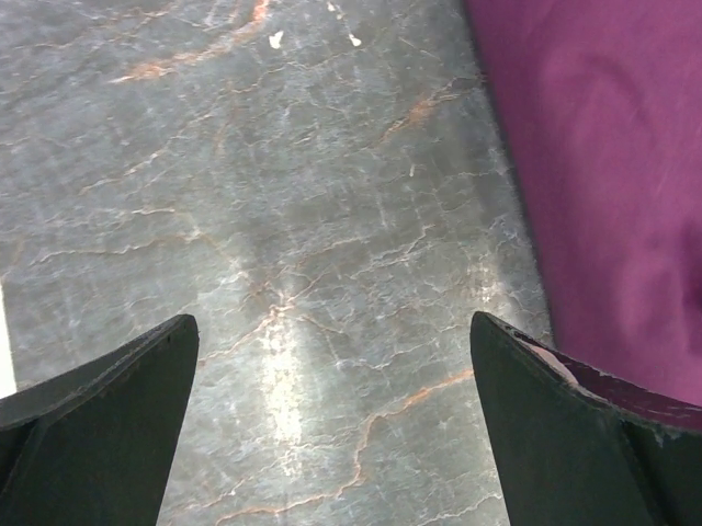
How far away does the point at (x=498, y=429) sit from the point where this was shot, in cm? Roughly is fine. 12 cm.
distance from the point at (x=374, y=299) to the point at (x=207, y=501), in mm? 167 mm.
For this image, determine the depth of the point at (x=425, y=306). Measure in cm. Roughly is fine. 30 cm.
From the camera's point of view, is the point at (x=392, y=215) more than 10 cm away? Yep.
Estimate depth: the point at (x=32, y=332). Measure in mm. 284 mm.
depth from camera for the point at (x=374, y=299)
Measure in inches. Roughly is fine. 12 in.
